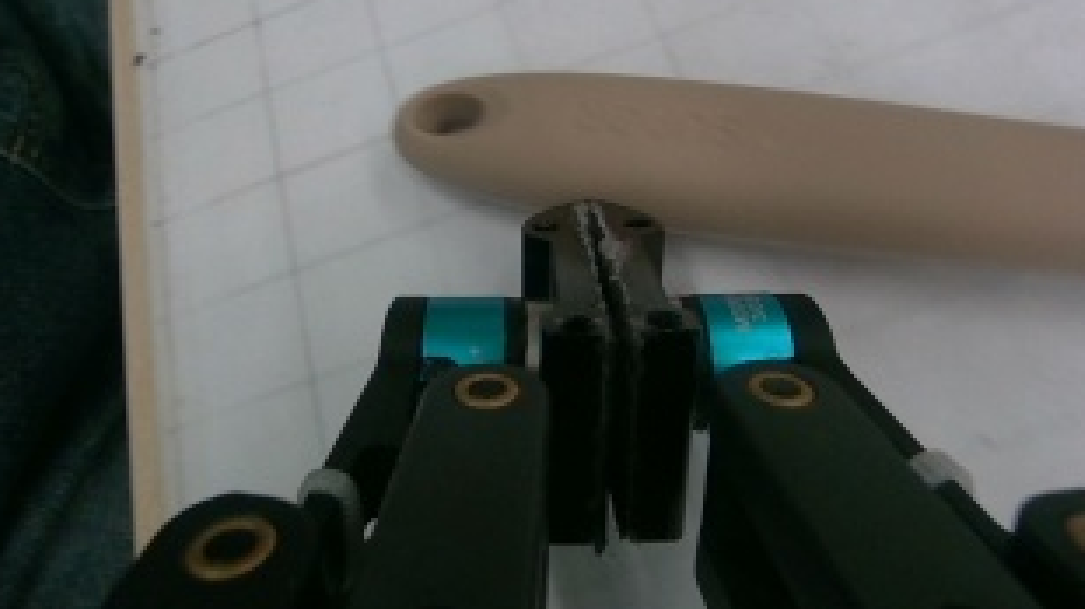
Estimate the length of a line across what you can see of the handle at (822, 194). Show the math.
Real span ≈ 2.0 cm
Edges: (818, 246), (832, 100)
Span in pixels = √((832 − 818)² + (246 − 100)²) = 147 px
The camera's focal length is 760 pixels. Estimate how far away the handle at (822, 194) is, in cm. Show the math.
Depth = focal length × real span / span in pixels = 760 × 2.0 / 147 = 10.3 cm
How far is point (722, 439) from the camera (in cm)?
6.7
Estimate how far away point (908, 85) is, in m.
0.119
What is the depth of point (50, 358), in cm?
20.6
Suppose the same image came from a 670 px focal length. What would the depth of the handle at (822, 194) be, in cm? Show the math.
Depth = focal length × real span / span in pixels = 670 × 2.0 / 147 = 9.1 cm
